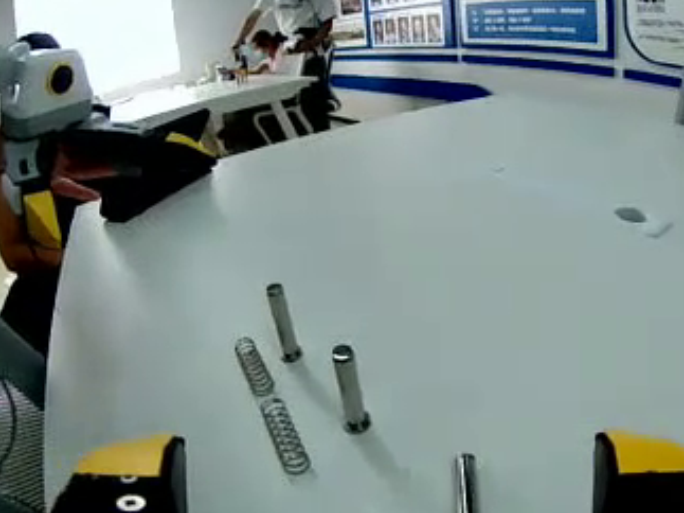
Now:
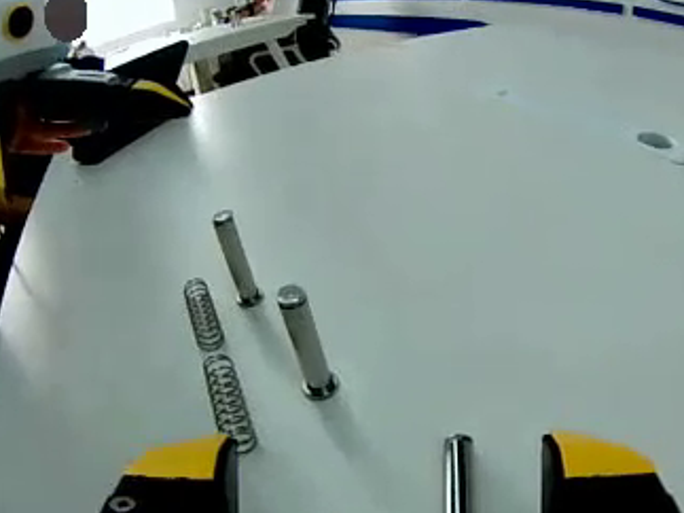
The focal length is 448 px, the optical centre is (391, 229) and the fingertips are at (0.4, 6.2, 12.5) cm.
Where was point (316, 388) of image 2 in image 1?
[354, 424]
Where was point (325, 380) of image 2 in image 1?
[360, 418]
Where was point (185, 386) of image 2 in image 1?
[243, 423]
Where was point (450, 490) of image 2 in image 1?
[458, 490]
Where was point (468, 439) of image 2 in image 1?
[472, 457]
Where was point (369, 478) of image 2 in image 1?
[399, 487]
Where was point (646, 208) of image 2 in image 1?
[621, 277]
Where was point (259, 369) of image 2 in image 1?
[305, 409]
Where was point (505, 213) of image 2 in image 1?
[502, 284]
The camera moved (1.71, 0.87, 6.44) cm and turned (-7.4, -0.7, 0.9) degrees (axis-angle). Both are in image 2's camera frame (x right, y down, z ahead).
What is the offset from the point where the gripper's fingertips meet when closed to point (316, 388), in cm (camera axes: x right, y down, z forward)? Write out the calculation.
Match in image 1: (354, 424)
Lens distortion: significant, but it mostly cancels in the depth
Corrected for the turn = (354, 424) rotated by (7.4, 0.7, -0.9) degrees = (364, 359)
Parallax in x = 364 − 316 = 48 px
Pixels from centre = 364 − 391 = -27 px
Depth = (focal length × move right − pixels from centre × move ahead) ÷ parallax = (448 × 1.71 − (-27) × 6.44) ÷ 48 = (766.08 − (-173.88)) ÷ 48 = 939.96 ÷ 48 = 19.6 cm
Right of the camera ≈ -3.5 cm
Down from the camera ≈ 7.4 cm
Offset = (right, down, depth) − fingertips = (-3.5, 7.4, 19.6) − (0.4, 6.2, 12.5) = (-3.9, 1.2, 7.1) cm
Is that point where the fingertips would close? no
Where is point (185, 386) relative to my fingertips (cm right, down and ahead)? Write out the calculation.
Match in image 1: (243, 423)
Lens distortion: too large to triangulate
Depth ≈ 19.9 cm
Right of the camera ≈ -10.4 cm
Down from the camera ≈ 7.9 cm
Offset = (right, down, depth) − fingertips = (-10.4, 7.9, 19.9) − (0.4, 6.2, 12.5) = (-10.8, 1.7, 7.4) cm
Is that point where the fingertips would close? no
